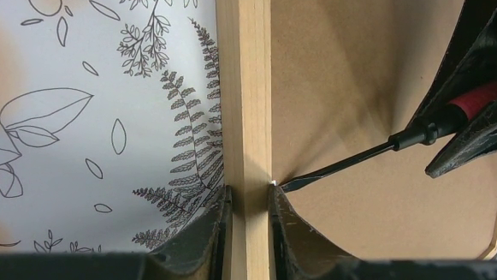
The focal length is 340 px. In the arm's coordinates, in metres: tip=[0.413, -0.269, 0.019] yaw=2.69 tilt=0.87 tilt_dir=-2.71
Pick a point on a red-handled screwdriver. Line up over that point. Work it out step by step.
Red-handled screwdriver: pixel (452, 117)
Spot straight below the gripper: (250, 195)
Gap right in the picture ≈ 0.107 m
Gap up in the picture ≈ 0.030 m
Picture right, in the arm's axes = (cos(yaw), sin(yaw)) = (cos(2.69), sin(2.69)) = (-0.900, 0.436)
Picture up, in the arm's axes = (-sin(yaw), cos(yaw)) = (-0.436, -0.900)
Move = gap right × picture right + gap up × picture up = 0.107 × (-0.900, 0.436) + 0.030 × (-0.436, -0.900) = (-0.109, 0.020) m
Goal = tip + move = (0.413, -0.269) + (-0.109, 0.020) = (0.304, -0.249) m
Distance to move = √((-0.109)² + 0.020²) = 0.111 m
Lined up to begin with (within 0.02 m)? 0.111 ≥ 0.02, so no
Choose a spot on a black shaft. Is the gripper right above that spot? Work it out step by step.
Black shaft: pixel (299, 181)
Spot straight below the gripper: (250, 195)
Gap right in the picture ≈ 0.032 m
Gap up in the picture ≈ -0.001 m
Picture right, in the arm's axes = (cos(yaw), sin(yaw)) = (cos(2.69), sin(2.69)) = (-0.900, 0.436)
Picture up, in the arm's axes = (-sin(yaw), cos(yaw)) = (-0.436, -0.900)
Move = gap right × picture right + gap up × picture up = 0.032 × (-0.900, 0.436) + (-0.001) × (-0.436, -0.900) = (-0.028, 0.015) m
Goal = tip + move = (0.413, -0.269) + (-0.028, 0.015) = (0.385, -0.254) m
Distance to move = √((-0.028)² + 0.015²) = 0.032 m
Lined up (within 0.02 m)? 0.032 ≥ 0.02, so no
